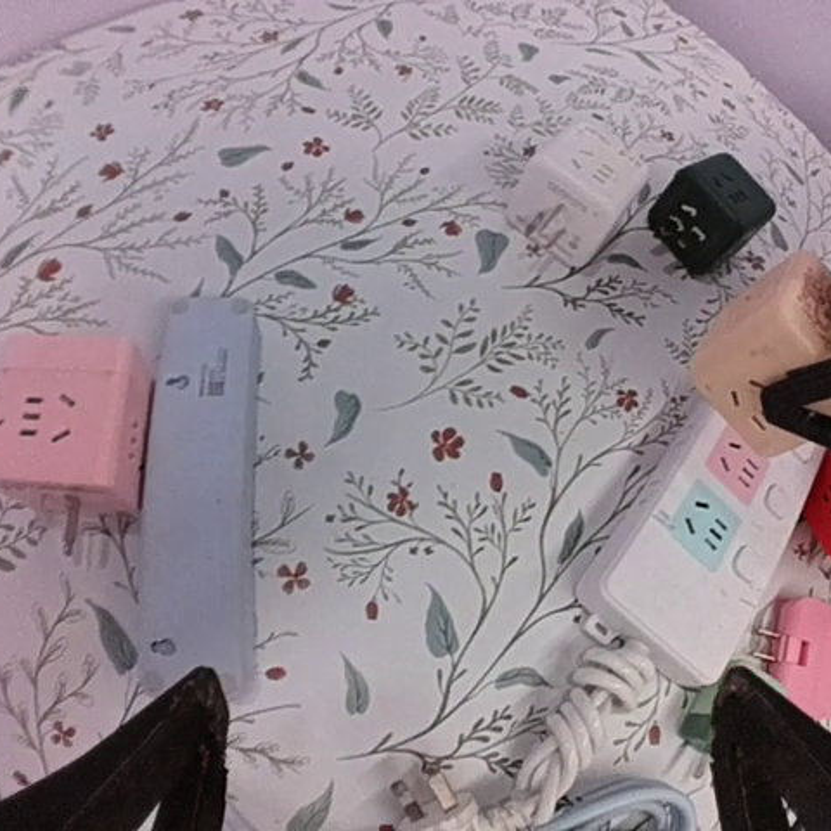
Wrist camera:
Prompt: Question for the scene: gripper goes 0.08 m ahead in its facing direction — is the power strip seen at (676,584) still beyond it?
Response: yes

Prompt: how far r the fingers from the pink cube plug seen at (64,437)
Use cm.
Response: 17.1 cm

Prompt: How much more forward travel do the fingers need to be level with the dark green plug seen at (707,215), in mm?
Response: 286 mm

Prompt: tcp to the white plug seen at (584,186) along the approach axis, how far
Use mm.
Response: 248 mm

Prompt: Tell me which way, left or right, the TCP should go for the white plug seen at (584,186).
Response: right

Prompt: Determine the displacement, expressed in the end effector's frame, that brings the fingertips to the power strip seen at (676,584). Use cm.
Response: right by 9.2 cm, down by 8.8 cm, forward by 12.7 cm

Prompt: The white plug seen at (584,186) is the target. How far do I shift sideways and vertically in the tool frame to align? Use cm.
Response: right by 5.9 cm, up by 7.0 cm

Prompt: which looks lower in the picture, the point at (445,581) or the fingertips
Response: the fingertips

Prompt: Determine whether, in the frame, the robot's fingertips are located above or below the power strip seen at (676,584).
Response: below

